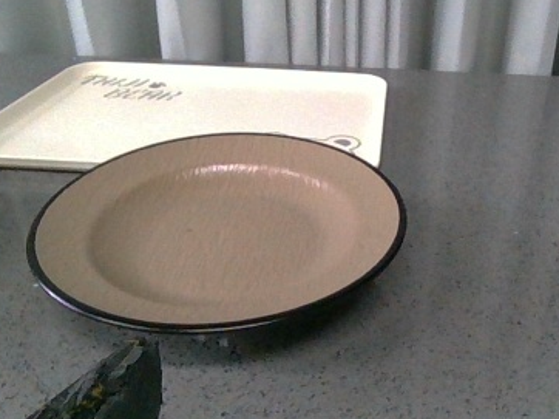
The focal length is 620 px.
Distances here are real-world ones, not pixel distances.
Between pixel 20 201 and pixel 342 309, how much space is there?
0.287m

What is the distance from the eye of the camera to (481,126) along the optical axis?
2.032 ft

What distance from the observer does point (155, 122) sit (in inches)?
25.32

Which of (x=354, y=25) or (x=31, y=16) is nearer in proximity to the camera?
(x=354, y=25)

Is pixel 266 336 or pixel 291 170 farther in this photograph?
pixel 291 170

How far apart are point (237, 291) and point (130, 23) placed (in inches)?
23.88

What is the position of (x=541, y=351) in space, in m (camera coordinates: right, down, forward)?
(0.147, 0.080, 0.330)

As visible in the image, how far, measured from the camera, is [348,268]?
0.343 m

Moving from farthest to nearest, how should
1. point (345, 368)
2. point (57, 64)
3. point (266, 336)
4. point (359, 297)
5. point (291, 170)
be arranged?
point (57, 64), point (291, 170), point (359, 297), point (266, 336), point (345, 368)

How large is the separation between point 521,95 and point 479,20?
123mm

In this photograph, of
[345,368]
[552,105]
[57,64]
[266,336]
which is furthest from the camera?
[57,64]

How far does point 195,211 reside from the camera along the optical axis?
43.9 cm

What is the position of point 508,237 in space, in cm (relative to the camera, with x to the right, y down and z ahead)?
(16.8, 2.0, 43.4)

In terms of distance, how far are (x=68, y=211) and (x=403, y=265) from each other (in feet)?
0.720

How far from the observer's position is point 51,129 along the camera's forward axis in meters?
0.637

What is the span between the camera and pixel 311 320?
365 millimetres

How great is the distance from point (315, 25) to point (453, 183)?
34.9 cm

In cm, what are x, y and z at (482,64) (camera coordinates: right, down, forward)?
(26.7, -19.1, 78.6)

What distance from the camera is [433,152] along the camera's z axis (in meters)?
0.566

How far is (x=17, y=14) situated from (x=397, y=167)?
24.21 inches

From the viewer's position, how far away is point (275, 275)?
0.371m

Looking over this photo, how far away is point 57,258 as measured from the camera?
1.182 ft
